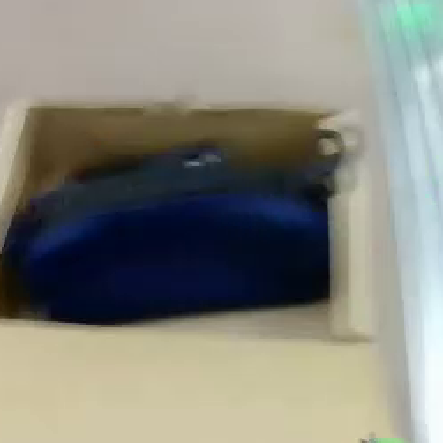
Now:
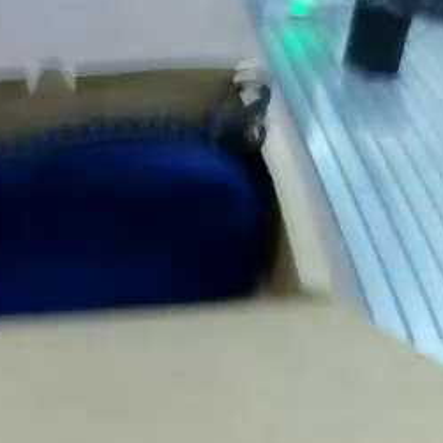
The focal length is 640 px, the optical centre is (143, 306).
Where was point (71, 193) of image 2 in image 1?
[182, 225]
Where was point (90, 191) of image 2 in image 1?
[197, 225]
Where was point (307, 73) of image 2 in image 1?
[416, 52]
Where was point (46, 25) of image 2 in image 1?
[176, 10]
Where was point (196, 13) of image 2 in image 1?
[313, 8]
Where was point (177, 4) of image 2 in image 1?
out of view
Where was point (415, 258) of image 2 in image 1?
out of view
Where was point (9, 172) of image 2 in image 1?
[137, 207]
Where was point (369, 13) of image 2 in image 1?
out of view
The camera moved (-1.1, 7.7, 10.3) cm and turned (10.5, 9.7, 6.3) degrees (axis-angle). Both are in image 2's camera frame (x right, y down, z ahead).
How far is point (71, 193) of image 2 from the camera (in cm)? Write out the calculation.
In image 1: (182, 225)
Lens distortion: small
Corrected for the turn = (182, 225) rotated by (-10.5, -9.7, -6.3) degrees = (71, 345)
Disparity in y = 345 - 193 = 152 px
Pixels from centre = 345 - 306 = 39 px
Depth = (focal length * move down - pixels from centre * move ahead) / disparity = (640 * 7.7 - 39 * 10.3) / 152 = (4928 - 401.7) / 152 = 4526.3 / 152 = 29.8 cm
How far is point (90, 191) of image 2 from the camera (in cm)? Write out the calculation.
In image 1: (197, 225)
Lens distortion: small
Corrected for the turn = (197, 225) rotated by (-10.5, -9.7, -6.3) degrees = (86, 343)
Disparity in y = 343 - 191 = 152 px
Pixels from centre = 343 - 306 = 37 px
Depth = (focal length * move down - pixels from centre * move ahead) / disparity = (640 * 7.7 - 37 * 10.3) / 152 = (4928 - 381.1) / 152 = 4546.9 / 152 = 29.9 cm
